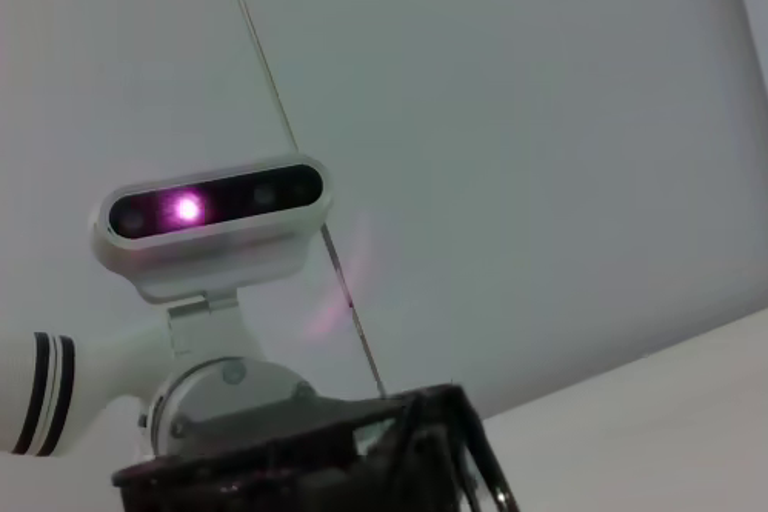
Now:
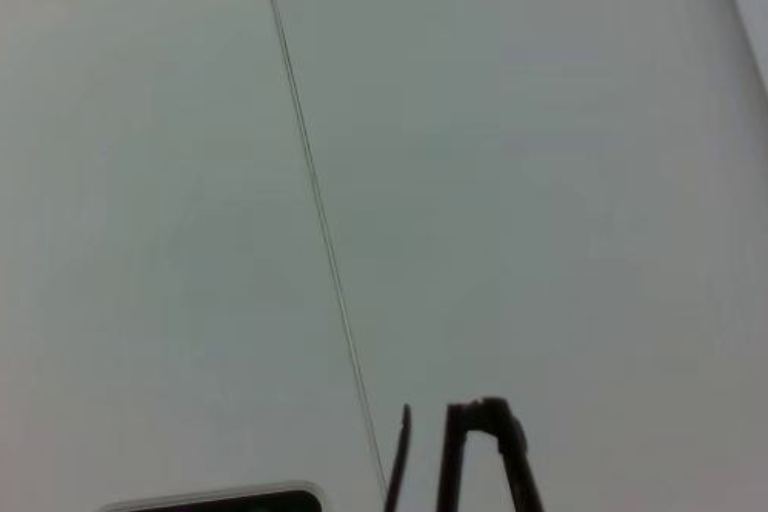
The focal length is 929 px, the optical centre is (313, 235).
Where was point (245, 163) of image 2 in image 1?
out of view
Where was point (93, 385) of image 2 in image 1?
out of view
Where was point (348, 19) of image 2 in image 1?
out of view
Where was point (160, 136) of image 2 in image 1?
out of view
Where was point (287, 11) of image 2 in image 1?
out of view
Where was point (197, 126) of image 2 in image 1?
out of view
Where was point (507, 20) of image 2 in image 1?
out of view
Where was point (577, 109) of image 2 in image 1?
out of view
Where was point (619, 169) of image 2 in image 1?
out of view
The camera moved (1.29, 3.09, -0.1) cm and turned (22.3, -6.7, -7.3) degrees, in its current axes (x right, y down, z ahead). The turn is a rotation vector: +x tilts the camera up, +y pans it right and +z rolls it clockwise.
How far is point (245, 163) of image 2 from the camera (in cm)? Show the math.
Same point in image 1: out of view, so can't triangulate
Estimated depth ≈ 68.9 cm
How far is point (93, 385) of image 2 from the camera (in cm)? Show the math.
Same point in image 1: out of view, so can't triangulate
Estimated depth ≈ 66.6 cm
